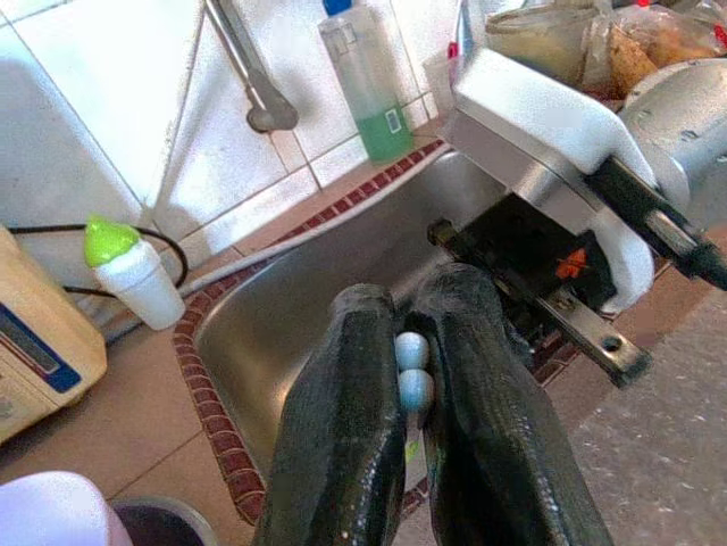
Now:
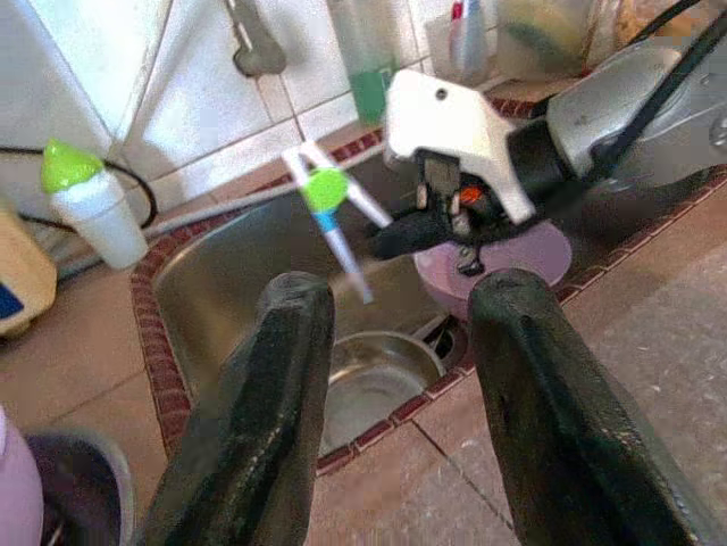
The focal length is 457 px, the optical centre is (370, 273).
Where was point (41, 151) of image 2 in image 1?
[81, 228]
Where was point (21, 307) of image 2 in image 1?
[78, 378]
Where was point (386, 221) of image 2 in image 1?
moved
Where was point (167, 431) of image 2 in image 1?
[236, 492]
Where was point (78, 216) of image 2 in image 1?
[121, 285]
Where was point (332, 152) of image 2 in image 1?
[348, 195]
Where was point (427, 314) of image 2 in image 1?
hidden
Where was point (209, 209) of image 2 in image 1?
[237, 262]
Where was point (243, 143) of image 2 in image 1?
[262, 195]
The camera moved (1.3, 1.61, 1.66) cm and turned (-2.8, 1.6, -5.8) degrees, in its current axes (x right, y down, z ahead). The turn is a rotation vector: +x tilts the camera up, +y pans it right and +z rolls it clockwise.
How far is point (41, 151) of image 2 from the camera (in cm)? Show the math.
Match in image 1: (81, 228)
Lens distortion: small
Corrected for the turn = (81, 228) rotated by (2.8, -1.6, 5.8) degrees = (68, 174)
Shift in x = 68 - 41 = 27 px
Pixels from centre = 68 - 370 = -302 px
Depth = (focal length * move right - pixels from centre * move ahead) / shift = (457 * 1.3 - (-302) * 1.66) / 27 = (594.1 - (-501.32)) / 27 = 1095.42 / 27 = 40.6 cm
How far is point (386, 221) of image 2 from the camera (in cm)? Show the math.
Match in image 1: it moved, so can't triangulate
Depth: about 25.4 cm
